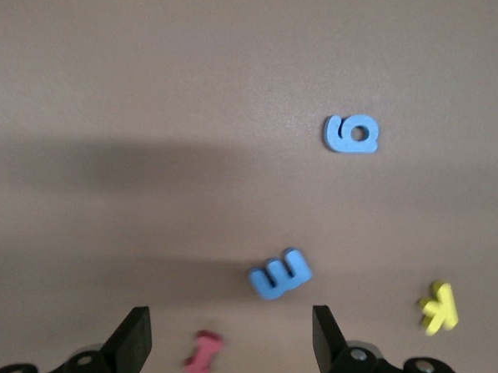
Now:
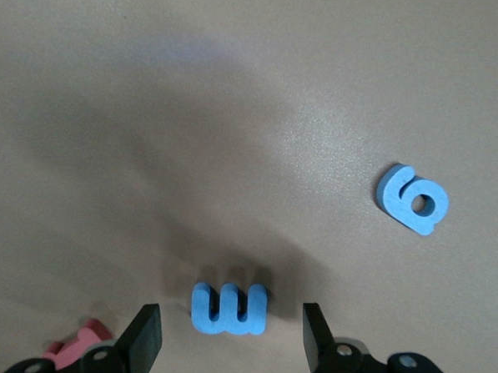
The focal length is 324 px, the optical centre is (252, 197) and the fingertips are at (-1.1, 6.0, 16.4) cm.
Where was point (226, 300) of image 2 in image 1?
[274, 269]
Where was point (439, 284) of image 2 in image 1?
[402, 184]
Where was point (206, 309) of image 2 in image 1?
[265, 283]
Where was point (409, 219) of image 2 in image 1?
[357, 147]
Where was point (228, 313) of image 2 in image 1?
[281, 277]
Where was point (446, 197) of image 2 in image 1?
[372, 118]
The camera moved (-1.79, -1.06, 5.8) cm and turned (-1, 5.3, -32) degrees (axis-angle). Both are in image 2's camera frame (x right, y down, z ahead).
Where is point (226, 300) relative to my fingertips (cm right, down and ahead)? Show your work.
In image 1: (274, 269)
Lens distortion: small
Without the rotation = (274, 269) rotated by (1, -5.3, 32) degrees = (206, 256)
Shift in y = 256 - 300 = -44 px
Pixels from centre = 256 - 197 = 59 px
Depth = (focal length · move down - pixels from centre · move ahead) / shift = (324 · (-1.06) - 59 · 5.8) / (-44) = (-343.44 - 342.2) / (-44) = -685.64 / (-44) = 15.6 cm
Right of the camera = (x - centre x) · depth / focal length = (226 - 252) · 15.6 / 324 = -1.3 cm
Down from the camera = (y - centre y) · depth / focal length = (300 - 197) · 15.6 / 324 = 5.0 cm
Offset = (right, down, depth) - fingertips = (-1.3, 5.0, 15.6) - (-1.1, 6.0, 16.4) = (-0.2, -1.0, -0.8) cm
Between the fingers? maybe
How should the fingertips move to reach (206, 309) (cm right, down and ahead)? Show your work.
In image 1: (265, 283)
Lens distortion: small
Without the rotation = (265, 283) rotated by (1, -5.3, 32) degrees = (190, 263)
Shift in y = 263 - 309 = -46 px
Pixels from centre = 263 - 197 = 66 px
Depth = (focal length · move down - pixels from centre · move ahead) / shift = (324 · (-1.06) - 66 · 5.8) / (-46) = (-343.44 - 382.8) / (-46) = -726.24 / (-46) = 15.8 cm
Right of the camera = (x - centre x) · depth / focal length = (206 - 252) · 15.8 / 324 = -2.2 cm
Down from the camera = (y - centre y) · depth / focal length = (309 - 197) · 15.8 / 324 = 5.5 cm
Offset = (right, down, depth) - fingertips = (-2.2, 5.5, 15.8) - (-1.1, 6.0, 16.4) = (-1.1, -0.5, -0.6) cm
Between the fingers? yes
